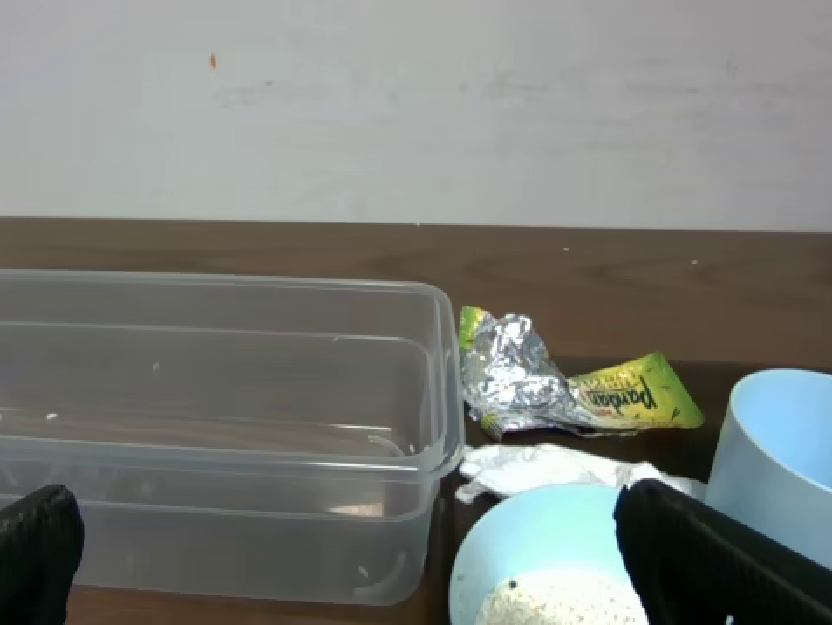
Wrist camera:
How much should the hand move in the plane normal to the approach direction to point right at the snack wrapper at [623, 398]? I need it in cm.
right 16.7, then down 12.8

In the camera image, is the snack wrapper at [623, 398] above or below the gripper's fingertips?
above

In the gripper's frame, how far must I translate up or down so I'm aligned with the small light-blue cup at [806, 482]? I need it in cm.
down 6.7

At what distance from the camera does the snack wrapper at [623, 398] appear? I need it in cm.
34.6

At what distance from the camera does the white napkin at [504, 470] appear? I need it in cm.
27.8

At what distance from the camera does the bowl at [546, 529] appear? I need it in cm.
24.1

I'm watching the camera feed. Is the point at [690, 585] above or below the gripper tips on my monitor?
below

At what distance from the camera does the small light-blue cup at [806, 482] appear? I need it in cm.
19.5

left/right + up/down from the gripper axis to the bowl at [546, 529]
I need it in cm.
right 8.4, then down 11.8

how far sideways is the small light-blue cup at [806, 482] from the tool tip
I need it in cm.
right 15.9

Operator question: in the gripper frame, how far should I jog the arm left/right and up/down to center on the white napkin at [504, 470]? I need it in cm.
right 7.6, then down 12.0

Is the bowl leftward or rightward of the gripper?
right

